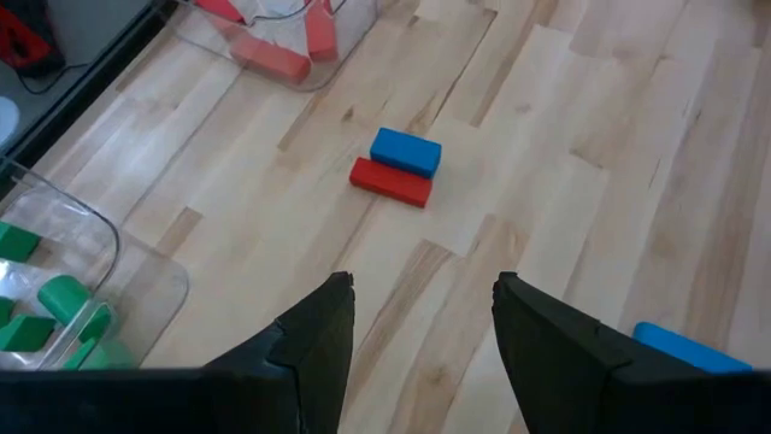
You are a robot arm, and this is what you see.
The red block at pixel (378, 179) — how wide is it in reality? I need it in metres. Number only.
0.027
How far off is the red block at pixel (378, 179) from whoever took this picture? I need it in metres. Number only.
0.362
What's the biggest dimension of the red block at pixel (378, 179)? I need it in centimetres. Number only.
7.6
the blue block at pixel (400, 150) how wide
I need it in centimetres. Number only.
3.4
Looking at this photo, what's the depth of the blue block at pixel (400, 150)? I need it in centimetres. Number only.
35.6
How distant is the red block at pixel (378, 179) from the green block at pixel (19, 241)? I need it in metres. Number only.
0.343
